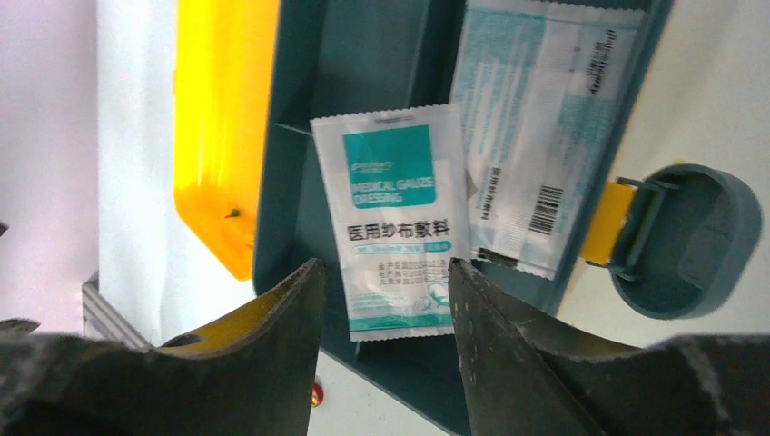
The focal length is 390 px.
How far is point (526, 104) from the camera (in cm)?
14.7
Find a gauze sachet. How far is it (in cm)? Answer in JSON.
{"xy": [391, 156], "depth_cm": 15.8}
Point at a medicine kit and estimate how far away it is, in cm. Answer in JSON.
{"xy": [364, 58], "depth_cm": 18.8}
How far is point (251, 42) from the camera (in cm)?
27.6
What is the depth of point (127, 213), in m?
0.569
